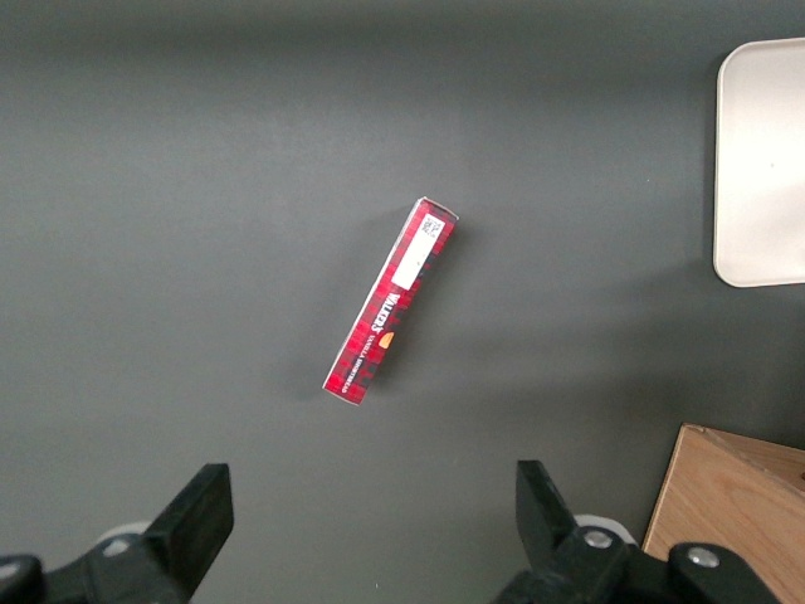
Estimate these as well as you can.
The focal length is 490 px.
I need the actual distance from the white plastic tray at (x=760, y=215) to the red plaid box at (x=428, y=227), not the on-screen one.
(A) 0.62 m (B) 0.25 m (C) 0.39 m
(C)
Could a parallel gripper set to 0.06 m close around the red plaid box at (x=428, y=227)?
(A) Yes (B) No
(A)
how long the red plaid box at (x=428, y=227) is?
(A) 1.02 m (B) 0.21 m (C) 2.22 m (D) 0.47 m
(B)
